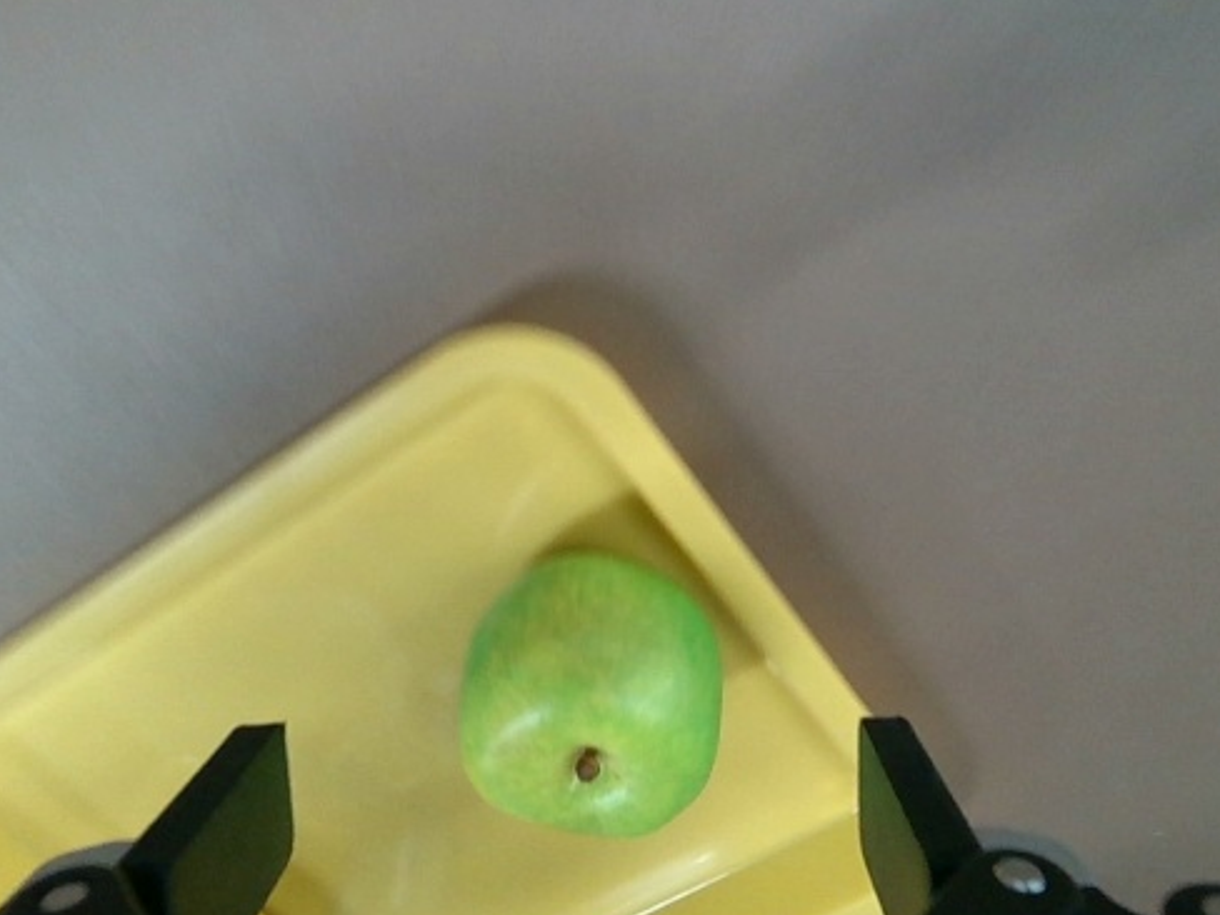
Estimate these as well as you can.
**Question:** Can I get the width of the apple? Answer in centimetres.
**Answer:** Approx. 7.1cm

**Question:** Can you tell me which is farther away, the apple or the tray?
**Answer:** The tray

